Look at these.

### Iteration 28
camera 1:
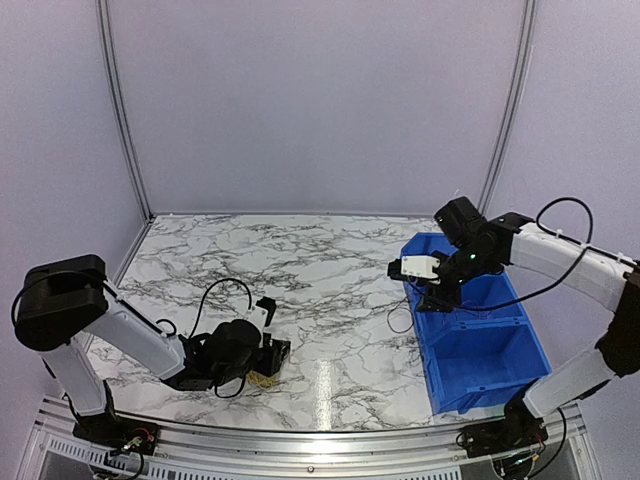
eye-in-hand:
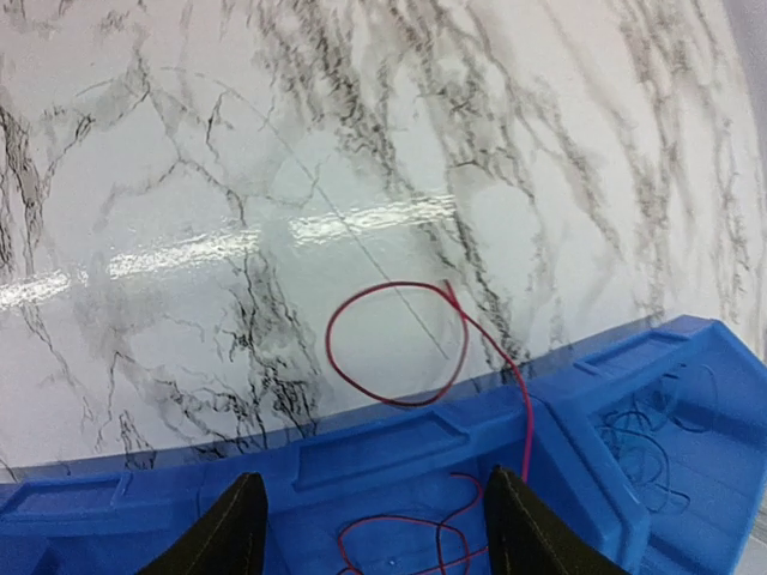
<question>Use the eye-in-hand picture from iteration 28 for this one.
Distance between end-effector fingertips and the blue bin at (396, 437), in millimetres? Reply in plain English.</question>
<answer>82 mm away.</answer>

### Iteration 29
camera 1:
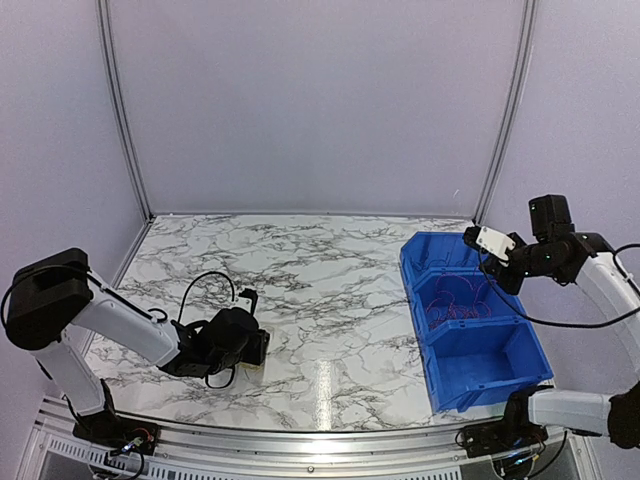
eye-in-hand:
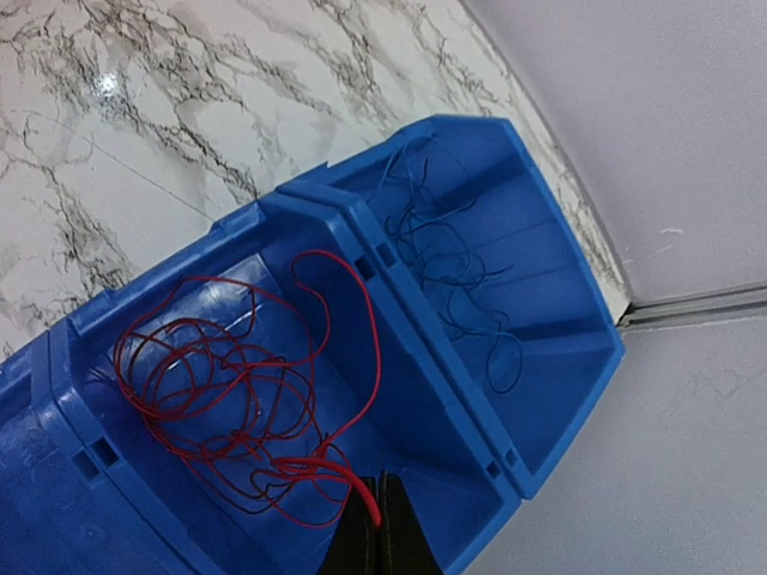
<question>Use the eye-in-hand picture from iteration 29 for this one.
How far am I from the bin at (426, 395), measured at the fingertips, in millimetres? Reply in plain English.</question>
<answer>Looks like 120 mm.</answer>
